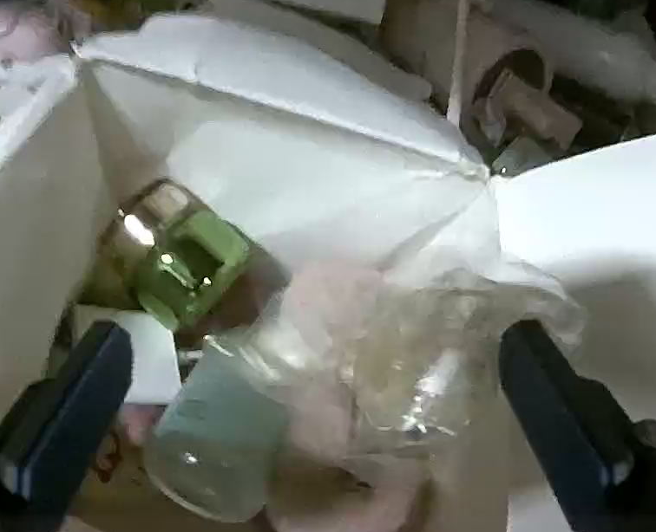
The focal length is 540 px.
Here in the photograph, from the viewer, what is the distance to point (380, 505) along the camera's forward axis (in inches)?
6.46

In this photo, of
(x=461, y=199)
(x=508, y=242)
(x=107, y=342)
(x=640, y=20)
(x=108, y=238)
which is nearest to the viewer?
(x=107, y=342)

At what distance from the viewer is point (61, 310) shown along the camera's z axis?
0.178 m

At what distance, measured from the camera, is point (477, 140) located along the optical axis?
317mm

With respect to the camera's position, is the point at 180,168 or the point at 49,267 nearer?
the point at 49,267

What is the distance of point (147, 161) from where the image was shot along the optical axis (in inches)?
7.77

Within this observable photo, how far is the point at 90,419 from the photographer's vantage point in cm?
8.8

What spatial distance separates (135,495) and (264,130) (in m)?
0.154

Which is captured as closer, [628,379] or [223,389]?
[628,379]

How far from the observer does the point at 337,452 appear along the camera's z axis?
0.166m

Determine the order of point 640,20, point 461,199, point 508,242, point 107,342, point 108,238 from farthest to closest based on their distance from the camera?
point 640,20 > point 108,238 > point 461,199 > point 508,242 > point 107,342

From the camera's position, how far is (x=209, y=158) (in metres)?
0.195

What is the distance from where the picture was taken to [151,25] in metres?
0.195

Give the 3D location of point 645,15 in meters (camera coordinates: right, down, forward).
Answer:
(0.385, -0.283, 0.500)

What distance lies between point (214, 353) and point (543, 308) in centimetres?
11.0

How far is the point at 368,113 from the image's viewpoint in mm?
169

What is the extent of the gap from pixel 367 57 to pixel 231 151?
14.0cm

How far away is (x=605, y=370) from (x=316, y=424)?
0.090m

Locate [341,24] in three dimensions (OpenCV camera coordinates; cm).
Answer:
(0.8, -14.3, 29.3)

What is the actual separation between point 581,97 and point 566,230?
26.5 centimetres

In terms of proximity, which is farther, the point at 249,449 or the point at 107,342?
the point at 249,449

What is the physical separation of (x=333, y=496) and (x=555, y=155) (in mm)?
266

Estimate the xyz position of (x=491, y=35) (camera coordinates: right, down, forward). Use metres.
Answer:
(0.101, -0.137, 0.291)
